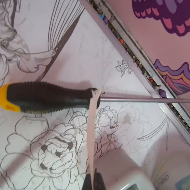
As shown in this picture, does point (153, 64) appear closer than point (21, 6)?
No

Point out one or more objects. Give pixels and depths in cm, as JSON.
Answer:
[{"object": "black-handled screwdriver", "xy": [47, 98], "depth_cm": 13.4}, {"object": "ribbon", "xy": [92, 135], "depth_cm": 16.9}]

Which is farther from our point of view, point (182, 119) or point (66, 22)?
point (182, 119)

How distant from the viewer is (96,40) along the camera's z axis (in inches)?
7.07

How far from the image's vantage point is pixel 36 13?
0.164 metres

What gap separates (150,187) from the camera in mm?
130

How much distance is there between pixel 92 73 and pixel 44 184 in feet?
0.430

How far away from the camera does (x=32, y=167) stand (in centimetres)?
15.2

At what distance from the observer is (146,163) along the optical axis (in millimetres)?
185

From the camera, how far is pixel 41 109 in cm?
13.5

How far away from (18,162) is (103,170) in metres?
0.092

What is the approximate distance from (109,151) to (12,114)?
0.118 meters

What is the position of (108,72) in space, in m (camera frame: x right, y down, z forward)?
(0.017, -0.026, 0.181)

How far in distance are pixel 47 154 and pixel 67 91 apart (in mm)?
72

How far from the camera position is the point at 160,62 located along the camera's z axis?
0.235m

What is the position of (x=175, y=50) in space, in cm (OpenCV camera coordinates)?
(11.0, -5.7, 19.9)

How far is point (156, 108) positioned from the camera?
0.194 metres

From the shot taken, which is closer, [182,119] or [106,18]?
[106,18]
